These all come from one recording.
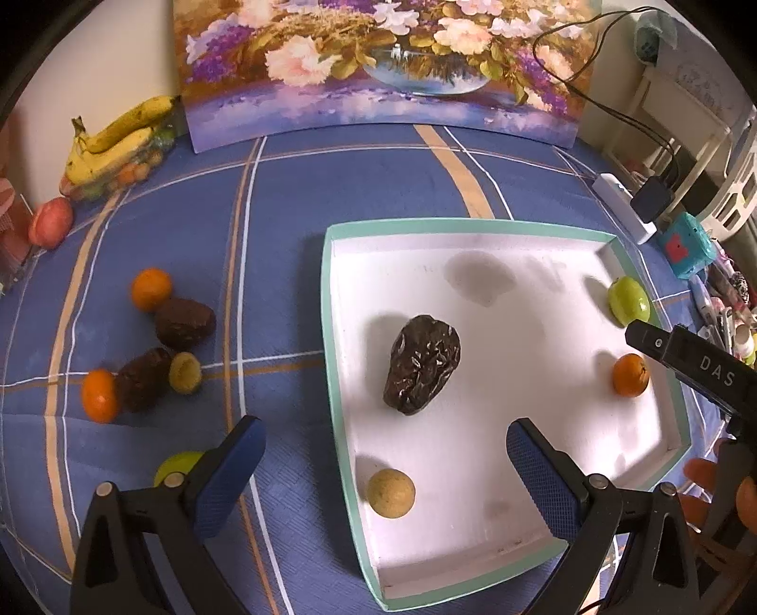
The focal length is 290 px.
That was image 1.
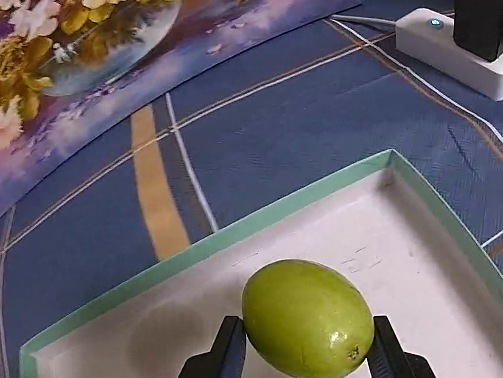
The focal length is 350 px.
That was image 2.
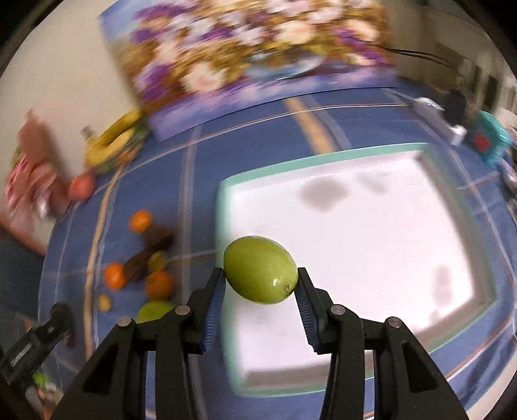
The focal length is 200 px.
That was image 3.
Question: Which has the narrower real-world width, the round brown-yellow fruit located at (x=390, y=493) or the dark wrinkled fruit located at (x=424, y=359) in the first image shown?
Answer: The round brown-yellow fruit.

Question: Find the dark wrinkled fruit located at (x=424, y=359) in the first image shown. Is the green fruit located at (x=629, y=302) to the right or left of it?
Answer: Right.

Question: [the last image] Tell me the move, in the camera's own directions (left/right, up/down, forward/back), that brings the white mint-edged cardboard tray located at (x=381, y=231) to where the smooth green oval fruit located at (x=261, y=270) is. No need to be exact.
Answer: Left 131 millimetres, down 14 millimetres and back 87 millimetres.

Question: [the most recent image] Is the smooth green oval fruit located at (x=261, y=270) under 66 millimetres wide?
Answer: Yes.

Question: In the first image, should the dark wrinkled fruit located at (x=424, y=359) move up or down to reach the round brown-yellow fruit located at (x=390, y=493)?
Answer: Down.

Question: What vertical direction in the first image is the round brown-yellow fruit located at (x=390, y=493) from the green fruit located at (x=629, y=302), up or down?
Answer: Down.

